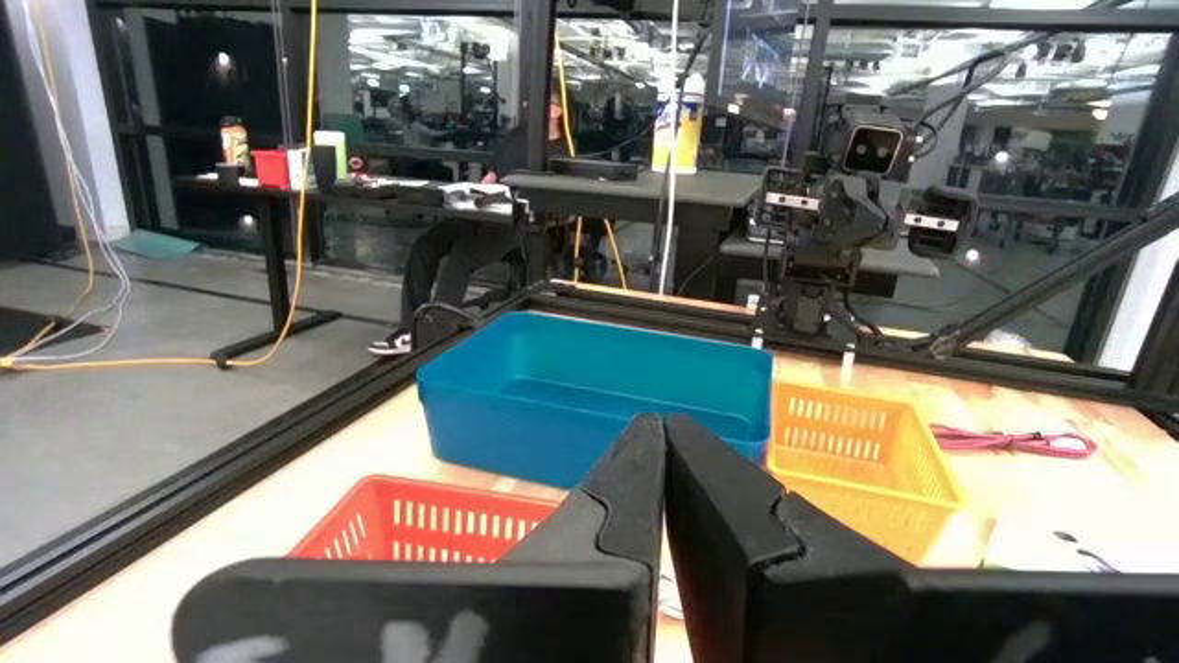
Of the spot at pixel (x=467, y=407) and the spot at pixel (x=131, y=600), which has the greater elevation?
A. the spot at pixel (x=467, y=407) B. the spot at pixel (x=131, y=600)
A
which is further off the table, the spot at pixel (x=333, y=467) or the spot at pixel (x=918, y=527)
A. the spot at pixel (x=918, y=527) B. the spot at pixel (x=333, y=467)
A
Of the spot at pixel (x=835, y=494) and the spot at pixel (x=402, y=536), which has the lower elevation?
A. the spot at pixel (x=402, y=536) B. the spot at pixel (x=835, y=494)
A
